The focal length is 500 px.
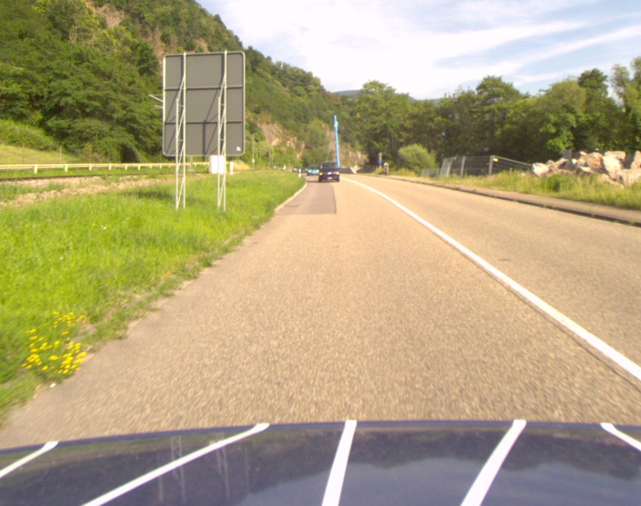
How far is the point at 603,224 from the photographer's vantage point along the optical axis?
11.7 meters

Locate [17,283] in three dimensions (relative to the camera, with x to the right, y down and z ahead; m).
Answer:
(-3.60, 0.32, 6.39)

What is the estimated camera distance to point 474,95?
6325 centimetres

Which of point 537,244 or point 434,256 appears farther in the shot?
point 537,244

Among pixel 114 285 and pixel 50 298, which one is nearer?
pixel 50 298

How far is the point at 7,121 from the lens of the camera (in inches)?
2112

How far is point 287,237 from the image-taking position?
12.0 m

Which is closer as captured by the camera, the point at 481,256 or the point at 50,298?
the point at 50,298

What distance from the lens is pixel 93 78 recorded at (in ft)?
174

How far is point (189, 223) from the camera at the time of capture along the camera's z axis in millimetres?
11738

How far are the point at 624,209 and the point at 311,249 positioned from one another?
356 inches

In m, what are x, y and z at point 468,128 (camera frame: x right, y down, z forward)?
(22.46, -18.65, 71.76)

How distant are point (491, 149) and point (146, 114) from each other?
42.0 m

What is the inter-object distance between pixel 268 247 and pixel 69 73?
54.9 metres

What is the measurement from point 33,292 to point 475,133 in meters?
60.6

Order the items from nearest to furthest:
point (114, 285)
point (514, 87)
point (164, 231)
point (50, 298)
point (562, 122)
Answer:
1. point (50, 298)
2. point (114, 285)
3. point (164, 231)
4. point (562, 122)
5. point (514, 87)

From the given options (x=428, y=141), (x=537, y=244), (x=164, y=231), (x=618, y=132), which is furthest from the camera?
(x=428, y=141)

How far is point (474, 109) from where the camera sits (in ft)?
203

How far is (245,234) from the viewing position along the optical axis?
11800 mm

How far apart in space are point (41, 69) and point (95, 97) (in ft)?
21.7

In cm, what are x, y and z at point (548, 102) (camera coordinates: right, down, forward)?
(2174, -1416, 4433)

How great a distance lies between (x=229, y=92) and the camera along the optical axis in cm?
1417

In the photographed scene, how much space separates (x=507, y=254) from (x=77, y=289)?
22.6 feet
